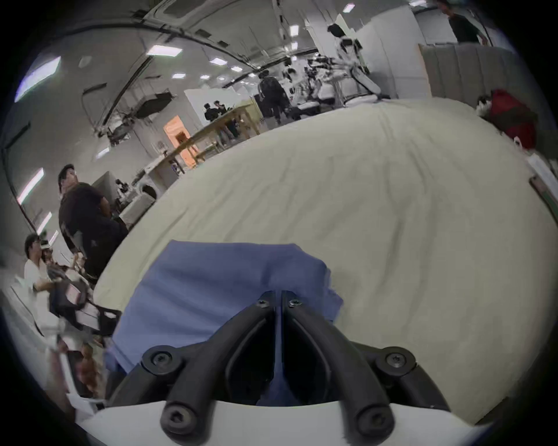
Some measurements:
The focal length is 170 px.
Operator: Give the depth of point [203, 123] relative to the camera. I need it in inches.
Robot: ~215 inches.
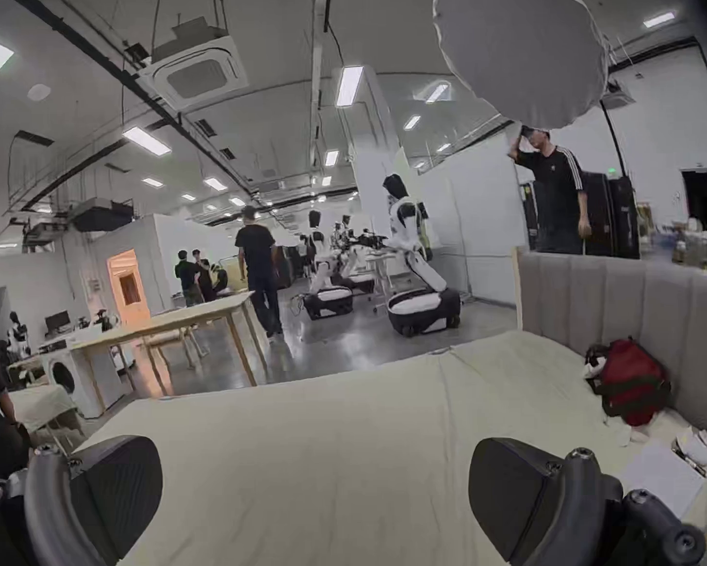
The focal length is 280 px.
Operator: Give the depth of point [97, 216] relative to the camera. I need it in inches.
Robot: ~171 inches.
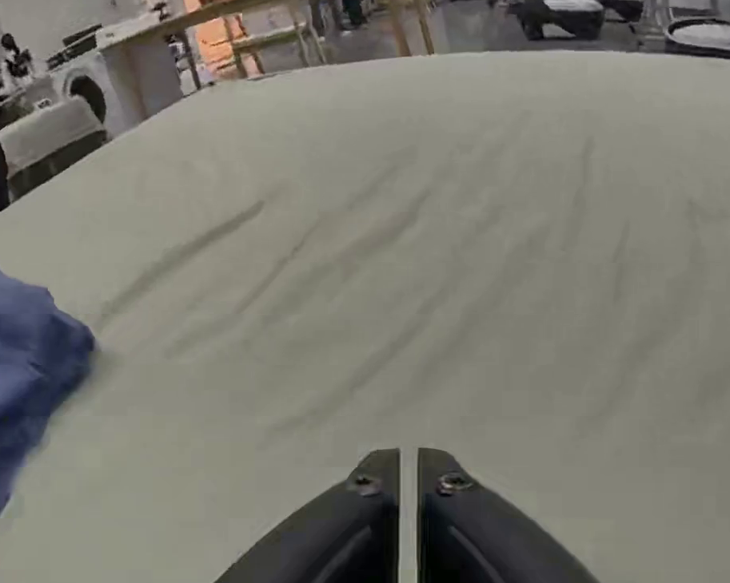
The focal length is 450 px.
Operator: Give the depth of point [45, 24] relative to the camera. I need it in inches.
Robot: ~194 inches.
